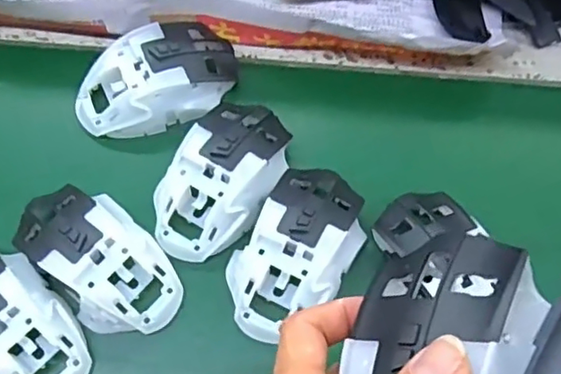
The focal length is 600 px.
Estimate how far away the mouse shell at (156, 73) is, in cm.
41.9
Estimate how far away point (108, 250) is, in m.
0.354
